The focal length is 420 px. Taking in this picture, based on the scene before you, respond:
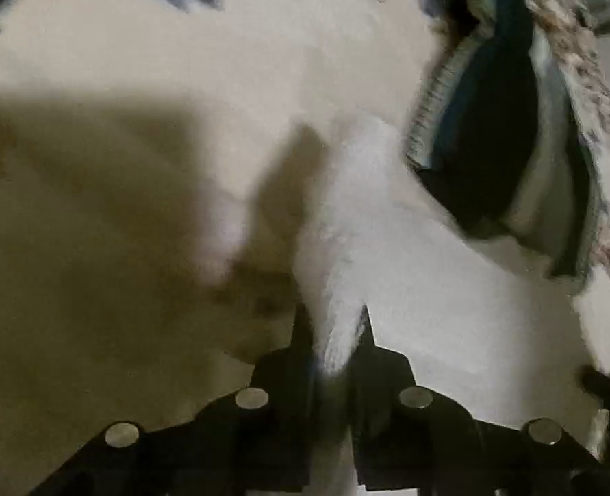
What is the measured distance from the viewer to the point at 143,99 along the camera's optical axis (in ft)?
0.477

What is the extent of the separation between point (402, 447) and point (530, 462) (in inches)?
0.97

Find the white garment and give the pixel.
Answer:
(365, 207)

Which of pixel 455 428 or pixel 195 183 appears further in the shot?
pixel 195 183

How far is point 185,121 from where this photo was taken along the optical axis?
157mm

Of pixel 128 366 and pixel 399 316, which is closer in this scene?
pixel 128 366

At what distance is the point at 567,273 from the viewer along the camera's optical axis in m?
0.346

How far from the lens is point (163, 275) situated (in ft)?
0.476

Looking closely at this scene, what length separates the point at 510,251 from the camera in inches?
11.70

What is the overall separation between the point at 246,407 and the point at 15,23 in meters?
0.151

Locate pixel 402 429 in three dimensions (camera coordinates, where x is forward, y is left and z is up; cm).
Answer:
(7.7, -1.9, -3.6)

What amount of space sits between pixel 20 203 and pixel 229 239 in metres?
0.082

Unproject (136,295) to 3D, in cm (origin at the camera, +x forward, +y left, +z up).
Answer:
(13.7, 5.8, -1.7)

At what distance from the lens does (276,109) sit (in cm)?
18.7

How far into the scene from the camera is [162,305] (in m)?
0.143

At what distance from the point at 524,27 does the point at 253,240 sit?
29.8 cm

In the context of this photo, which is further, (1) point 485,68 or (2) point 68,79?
(1) point 485,68

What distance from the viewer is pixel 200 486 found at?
0.194ft

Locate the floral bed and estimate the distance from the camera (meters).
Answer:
[85,29], 0.129 meters
